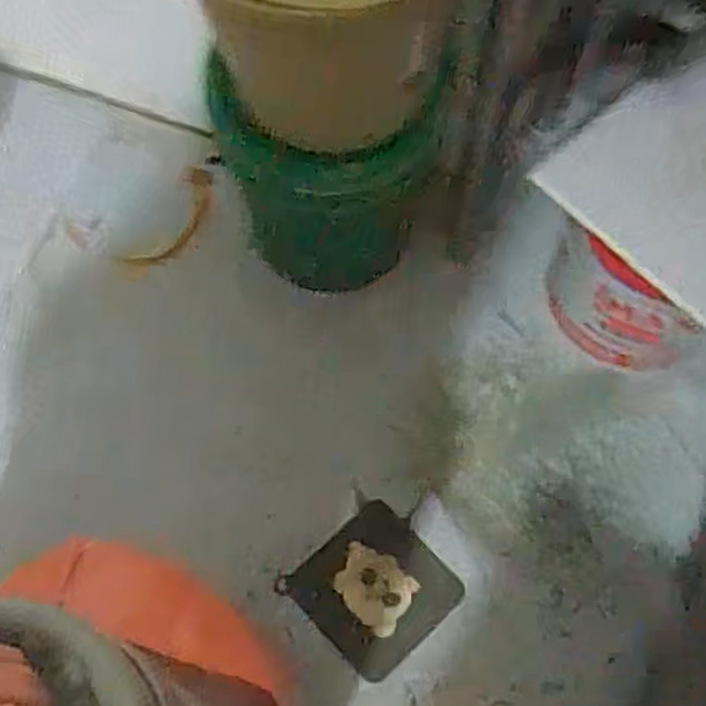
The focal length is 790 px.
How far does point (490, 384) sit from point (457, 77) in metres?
0.47

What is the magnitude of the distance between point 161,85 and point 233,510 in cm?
72.6

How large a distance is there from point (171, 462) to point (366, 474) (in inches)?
13.64

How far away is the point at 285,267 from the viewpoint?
1.36m

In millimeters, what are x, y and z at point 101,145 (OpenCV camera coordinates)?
(-435, -358, 1368)

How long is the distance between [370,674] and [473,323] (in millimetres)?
560

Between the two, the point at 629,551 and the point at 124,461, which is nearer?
the point at 629,551

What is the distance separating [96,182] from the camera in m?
1.36

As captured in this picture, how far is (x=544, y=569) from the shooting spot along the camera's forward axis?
1150mm

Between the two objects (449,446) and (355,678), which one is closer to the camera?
(355,678)

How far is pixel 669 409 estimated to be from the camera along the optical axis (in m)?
1.19

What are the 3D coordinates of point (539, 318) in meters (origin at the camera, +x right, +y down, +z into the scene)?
(0.298, -0.055, 1.260)

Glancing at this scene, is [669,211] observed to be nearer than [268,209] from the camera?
Yes

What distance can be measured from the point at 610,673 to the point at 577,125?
2.444ft

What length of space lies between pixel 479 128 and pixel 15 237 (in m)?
0.79

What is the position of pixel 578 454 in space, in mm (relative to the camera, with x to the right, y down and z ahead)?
(347, 157, 1209)

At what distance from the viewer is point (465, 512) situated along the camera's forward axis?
1.21 m

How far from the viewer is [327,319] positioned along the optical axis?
1.35 m

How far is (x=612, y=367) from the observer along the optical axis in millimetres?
1232

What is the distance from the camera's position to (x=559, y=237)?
1.22m

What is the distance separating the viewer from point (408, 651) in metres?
1.11
